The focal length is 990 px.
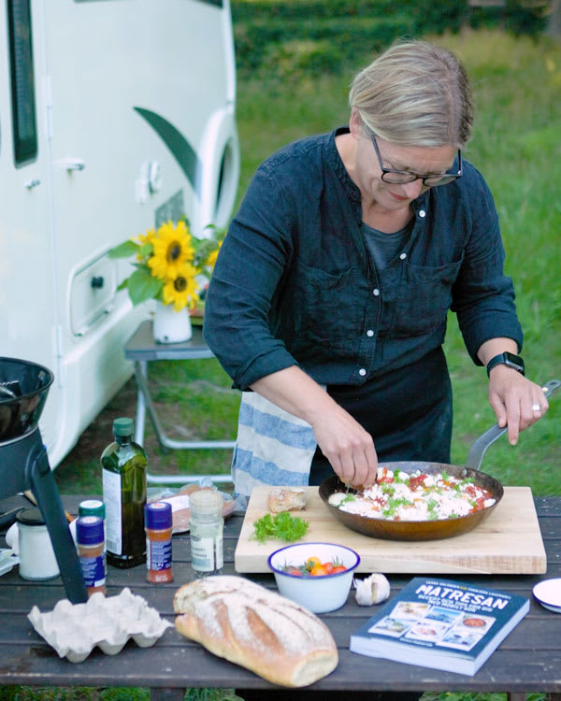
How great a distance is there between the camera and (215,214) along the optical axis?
703 cm

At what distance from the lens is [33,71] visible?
3.27m

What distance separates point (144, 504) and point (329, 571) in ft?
1.42

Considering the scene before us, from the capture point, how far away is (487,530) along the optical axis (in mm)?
2127

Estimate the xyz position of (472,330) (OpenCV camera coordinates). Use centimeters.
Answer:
(52, -5, 266)

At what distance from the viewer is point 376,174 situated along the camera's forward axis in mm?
2158

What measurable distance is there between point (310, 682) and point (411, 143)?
1.08m

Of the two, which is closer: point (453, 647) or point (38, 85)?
point (453, 647)

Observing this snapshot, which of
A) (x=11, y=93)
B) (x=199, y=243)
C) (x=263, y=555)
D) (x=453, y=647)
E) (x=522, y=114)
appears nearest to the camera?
(x=453, y=647)

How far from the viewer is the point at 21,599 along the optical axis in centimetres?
197

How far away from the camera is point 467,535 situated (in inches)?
82.7

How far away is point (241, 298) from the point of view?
7.52ft

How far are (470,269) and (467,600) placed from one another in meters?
1.03

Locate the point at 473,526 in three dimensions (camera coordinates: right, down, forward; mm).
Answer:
(405, 370, 2076)

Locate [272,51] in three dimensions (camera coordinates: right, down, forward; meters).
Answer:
(-0.10, -3.91, 12.93)

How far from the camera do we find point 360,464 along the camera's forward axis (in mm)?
2082

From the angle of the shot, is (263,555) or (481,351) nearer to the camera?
(263,555)

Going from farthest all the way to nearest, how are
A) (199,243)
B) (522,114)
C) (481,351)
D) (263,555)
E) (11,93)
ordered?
(522,114), (199,243), (11,93), (481,351), (263,555)

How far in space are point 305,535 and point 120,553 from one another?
394mm

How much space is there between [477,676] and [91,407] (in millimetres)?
2545

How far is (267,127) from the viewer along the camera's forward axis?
11211 mm

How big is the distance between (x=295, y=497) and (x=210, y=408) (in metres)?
3.34

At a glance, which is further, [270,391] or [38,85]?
[38,85]
